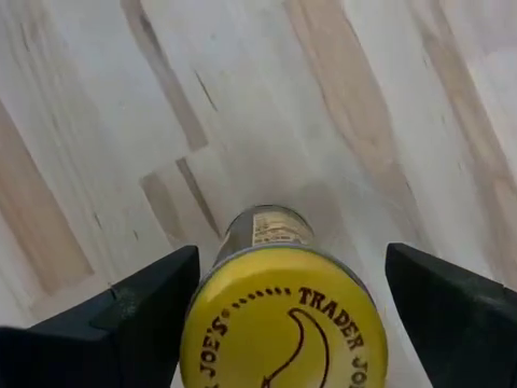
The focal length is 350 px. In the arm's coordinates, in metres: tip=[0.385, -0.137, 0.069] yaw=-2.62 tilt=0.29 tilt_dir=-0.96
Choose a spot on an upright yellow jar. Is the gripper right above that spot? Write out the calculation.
Upright yellow jar: at (282, 324)
Going straight down, the gripper lands at: (290, 257)
Gap right in the image ≈ -0.003 m
Gap up in the image ≈ -0.006 m
Image right, in the arm's axes = (cos(yaw), sin(yaw)) = (cos(-2.62), sin(-2.62)) = (-0.867, -0.498)
Image up, in the arm's axes = (-sin(yaw), cos(yaw)) = (0.498, -0.867)
Move = gap right × image right + gap up × image up = -0.003 × (-0.867, -0.498) + (-0.006) × (0.498, -0.867) = (0.000, 0.007) m
Target = tip + move = (0.385, -0.137) + (0.000, 0.007) = (0.385, -0.130) m
Length of the move = √(0.000² + 0.007²) = 0.007 m
Lined up (within 0.02 m)? 0.007 < 0.02, so yes
